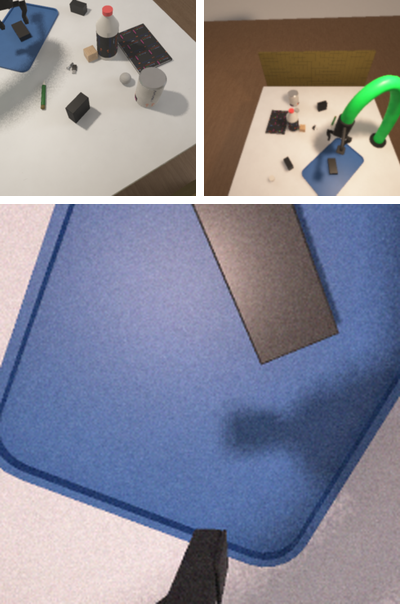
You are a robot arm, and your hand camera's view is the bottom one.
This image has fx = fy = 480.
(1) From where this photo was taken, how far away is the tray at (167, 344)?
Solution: About 25.6 centimetres
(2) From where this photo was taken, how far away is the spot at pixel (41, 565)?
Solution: About 31.5 centimetres
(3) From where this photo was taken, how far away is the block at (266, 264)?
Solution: About 21.6 centimetres
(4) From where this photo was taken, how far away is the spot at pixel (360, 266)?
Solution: About 23.3 centimetres
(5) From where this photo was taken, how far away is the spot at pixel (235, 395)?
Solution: About 26.2 centimetres
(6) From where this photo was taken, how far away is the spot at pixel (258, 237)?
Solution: About 21.3 centimetres
